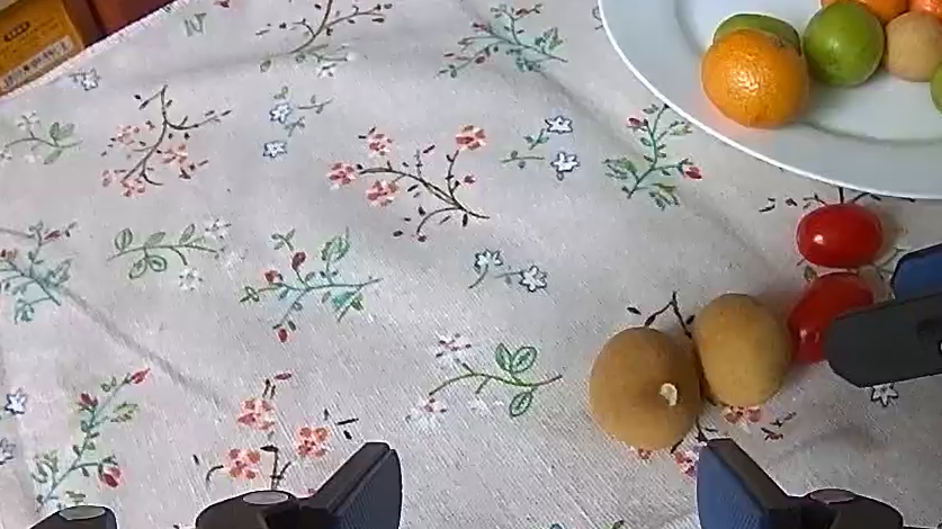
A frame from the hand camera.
The estimated width of the tan fruit at x=642, y=376 is 1 in.
The camera sees the orange at x=754, y=77 at a depth of 10 in.
